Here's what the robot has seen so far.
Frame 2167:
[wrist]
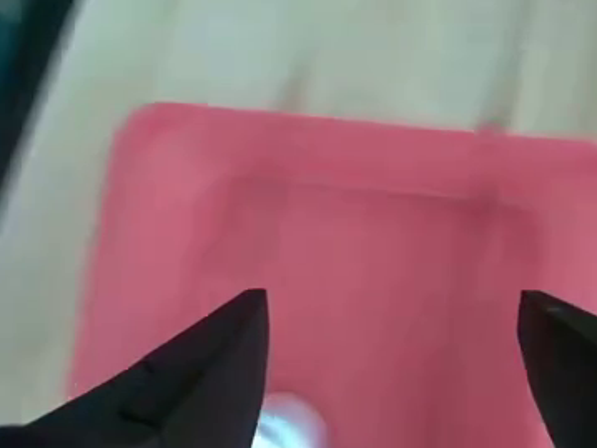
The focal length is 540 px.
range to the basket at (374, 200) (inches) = 9.7
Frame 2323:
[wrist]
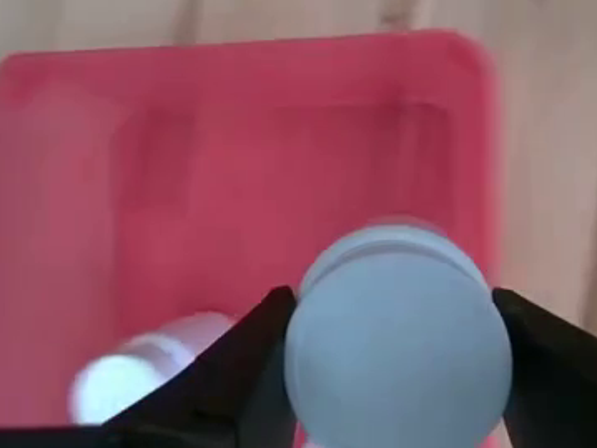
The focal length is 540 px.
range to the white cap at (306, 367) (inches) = 3.2
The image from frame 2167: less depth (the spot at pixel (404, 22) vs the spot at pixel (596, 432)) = spot at pixel (596, 432)
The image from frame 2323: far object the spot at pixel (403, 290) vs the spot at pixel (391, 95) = spot at pixel (391, 95)
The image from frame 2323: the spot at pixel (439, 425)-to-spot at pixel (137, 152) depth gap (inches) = 7.3
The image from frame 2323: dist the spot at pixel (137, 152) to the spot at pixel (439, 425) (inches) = 8.6
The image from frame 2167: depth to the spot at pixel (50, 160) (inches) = 10.6
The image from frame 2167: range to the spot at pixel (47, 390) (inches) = 9.8
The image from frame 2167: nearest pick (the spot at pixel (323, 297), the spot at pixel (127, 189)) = spot at pixel (127, 189)
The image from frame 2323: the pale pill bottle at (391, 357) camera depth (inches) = 3.1
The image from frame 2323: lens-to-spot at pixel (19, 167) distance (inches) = 8.8
